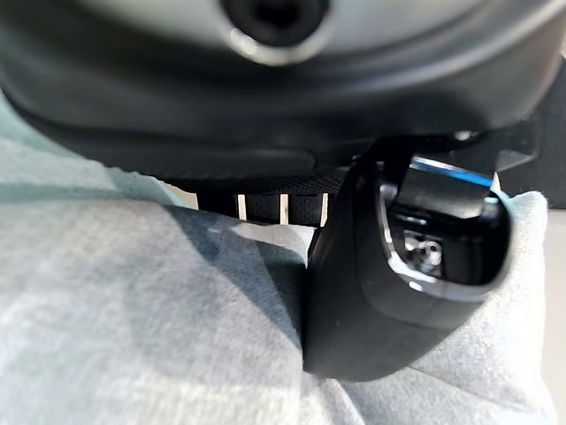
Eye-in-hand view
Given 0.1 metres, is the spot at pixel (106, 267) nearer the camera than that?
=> Yes
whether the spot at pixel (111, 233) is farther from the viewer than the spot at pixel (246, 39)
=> Yes
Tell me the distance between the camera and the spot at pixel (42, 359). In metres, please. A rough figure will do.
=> 0.05
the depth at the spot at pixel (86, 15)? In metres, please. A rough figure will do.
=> 0.04
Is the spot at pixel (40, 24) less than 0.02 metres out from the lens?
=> No
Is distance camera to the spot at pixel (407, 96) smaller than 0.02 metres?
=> No
